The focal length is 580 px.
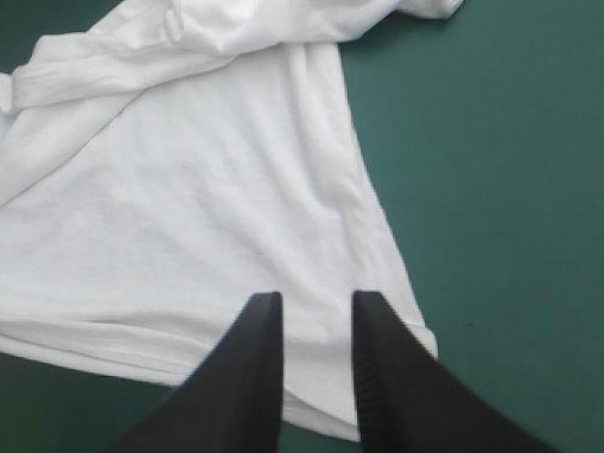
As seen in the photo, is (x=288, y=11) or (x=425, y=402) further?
(x=288, y=11)

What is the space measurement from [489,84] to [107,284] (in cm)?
27.5

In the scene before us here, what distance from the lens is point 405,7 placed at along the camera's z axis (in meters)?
0.382

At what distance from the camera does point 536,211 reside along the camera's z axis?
36.1cm

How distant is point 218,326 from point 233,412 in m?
0.281

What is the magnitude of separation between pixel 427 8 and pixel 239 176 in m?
0.168

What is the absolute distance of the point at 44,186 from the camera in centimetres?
38.6

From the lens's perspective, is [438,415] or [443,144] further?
[443,144]

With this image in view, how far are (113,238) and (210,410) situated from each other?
316mm

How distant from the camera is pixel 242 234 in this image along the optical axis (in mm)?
370

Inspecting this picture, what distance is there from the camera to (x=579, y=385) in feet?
1.122

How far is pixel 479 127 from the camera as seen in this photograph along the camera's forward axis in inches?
14.69

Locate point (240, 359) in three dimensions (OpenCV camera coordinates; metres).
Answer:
(-0.009, 0.020, 0.092)

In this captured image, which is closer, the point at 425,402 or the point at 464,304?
the point at 425,402

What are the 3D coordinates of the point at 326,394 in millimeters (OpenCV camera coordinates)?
(14, 96, 346)

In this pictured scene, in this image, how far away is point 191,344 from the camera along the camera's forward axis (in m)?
0.352

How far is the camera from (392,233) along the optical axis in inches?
14.37

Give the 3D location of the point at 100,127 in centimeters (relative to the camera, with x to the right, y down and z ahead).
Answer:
(-13.5, -6.6, 39.0)

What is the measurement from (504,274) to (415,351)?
0.282 metres

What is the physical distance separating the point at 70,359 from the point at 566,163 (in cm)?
32.5

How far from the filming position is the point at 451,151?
372 millimetres
